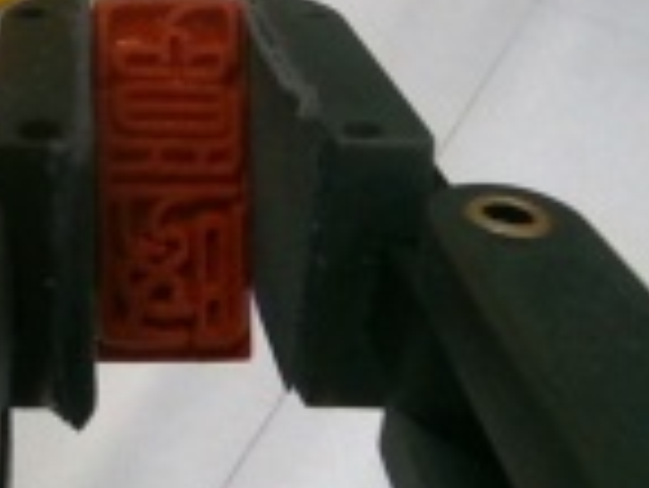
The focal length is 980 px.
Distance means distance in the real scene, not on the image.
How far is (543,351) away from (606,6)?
1.013 ft

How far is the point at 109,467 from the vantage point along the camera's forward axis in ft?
0.779

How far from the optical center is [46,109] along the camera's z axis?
0.084 m

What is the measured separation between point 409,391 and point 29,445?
17.5cm

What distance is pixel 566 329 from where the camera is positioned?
0.073m

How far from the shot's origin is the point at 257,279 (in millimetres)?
104

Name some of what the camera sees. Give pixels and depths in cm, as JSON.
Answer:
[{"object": "small red block", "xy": [167, 176], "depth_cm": 10.4}]

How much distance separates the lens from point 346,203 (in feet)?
0.284

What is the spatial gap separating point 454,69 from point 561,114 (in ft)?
0.115

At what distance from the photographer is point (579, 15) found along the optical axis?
0.351 m

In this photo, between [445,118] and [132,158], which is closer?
[132,158]

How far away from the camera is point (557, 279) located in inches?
3.05

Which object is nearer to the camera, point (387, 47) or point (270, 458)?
point (270, 458)

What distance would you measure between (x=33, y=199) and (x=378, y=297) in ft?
0.105

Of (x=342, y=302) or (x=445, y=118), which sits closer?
(x=342, y=302)

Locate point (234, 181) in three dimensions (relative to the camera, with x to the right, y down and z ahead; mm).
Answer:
(-10, -7, 106)

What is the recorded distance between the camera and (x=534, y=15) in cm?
34.9

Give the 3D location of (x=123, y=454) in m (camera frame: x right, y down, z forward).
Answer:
(-0.050, 0.052, 0.240)
